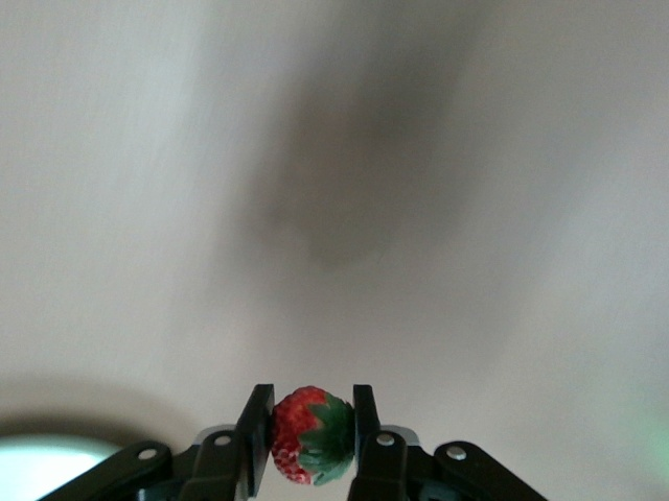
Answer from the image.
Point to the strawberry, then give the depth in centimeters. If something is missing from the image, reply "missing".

(310, 436), 13.4 cm

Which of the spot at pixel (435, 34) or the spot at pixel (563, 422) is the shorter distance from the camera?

The nearer one is the spot at pixel (435, 34).

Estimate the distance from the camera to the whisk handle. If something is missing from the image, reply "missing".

missing

